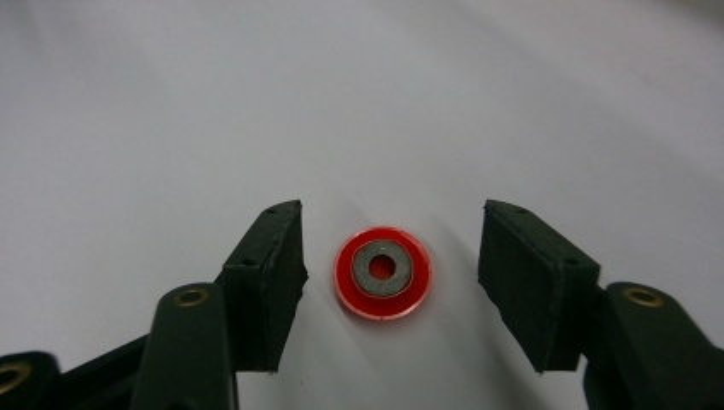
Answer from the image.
How far into the scene is the ungrasped red washer-disc, counting from the camera? 0.113 m
the depth at pixel column 588, row 282? 0.065 m
